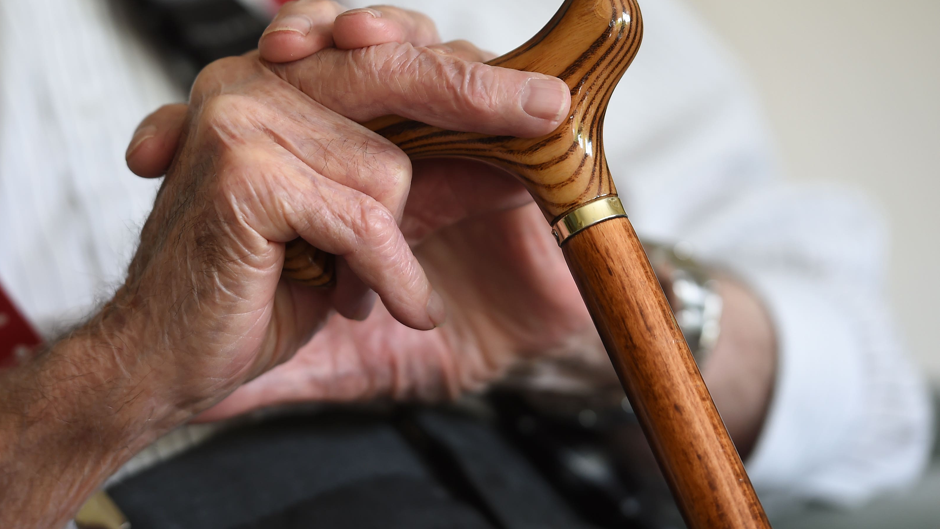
The spot at (700, 148) and the spot at (677, 273): which is further from the camera?
spot at (700, 148)
How far into the scene is the wristwatch at (688, 295), counting from the camera (cm)?
40.7
Give the depth of the spot at (580, 207) relative to the camera. [cm]
26.2
